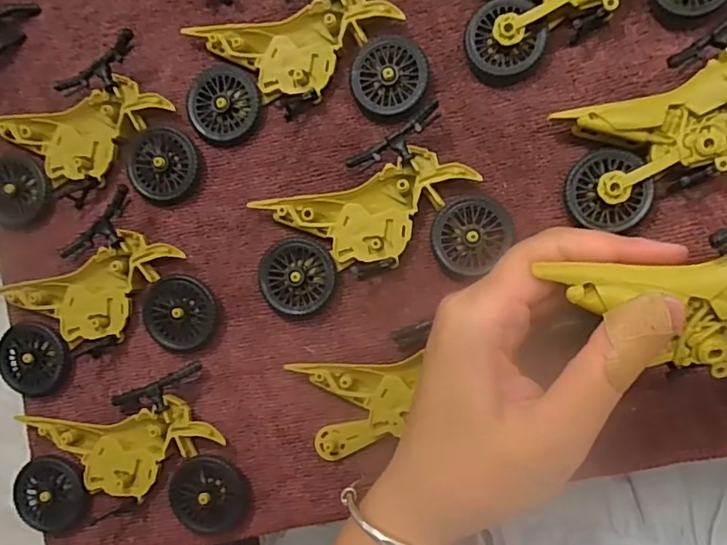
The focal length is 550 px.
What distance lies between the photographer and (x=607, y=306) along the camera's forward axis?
0.17 metres

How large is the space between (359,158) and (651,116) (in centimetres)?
12.7

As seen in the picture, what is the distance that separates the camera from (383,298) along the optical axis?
0.27 meters

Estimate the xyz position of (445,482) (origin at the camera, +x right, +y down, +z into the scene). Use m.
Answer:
(0.027, 0.068, 0.175)

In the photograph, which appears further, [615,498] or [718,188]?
[615,498]

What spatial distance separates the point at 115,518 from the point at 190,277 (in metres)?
0.13

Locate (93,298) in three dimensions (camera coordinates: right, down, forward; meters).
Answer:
(-0.136, 0.014, 0.279)

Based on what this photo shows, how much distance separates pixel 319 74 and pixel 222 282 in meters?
0.11

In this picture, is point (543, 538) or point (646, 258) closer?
point (646, 258)

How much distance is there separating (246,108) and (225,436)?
16.1cm

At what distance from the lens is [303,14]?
27.5 cm

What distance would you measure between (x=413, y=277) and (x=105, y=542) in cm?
20.2

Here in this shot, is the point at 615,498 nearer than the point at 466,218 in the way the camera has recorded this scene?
No

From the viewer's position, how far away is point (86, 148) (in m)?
0.29

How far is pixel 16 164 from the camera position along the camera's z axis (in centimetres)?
29.1

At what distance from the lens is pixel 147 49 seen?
295 millimetres

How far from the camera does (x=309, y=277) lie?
0.27 meters

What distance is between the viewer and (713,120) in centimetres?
23.8

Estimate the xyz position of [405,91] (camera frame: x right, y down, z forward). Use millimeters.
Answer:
(20, -85, 268)

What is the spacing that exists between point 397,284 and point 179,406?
0.395ft

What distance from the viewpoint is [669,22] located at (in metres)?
0.26

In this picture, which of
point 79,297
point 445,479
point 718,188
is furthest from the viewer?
point 79,297

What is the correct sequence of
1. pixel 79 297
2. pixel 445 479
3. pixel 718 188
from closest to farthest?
pixel 445 479 < pixel 718 188 < pixel 79 297
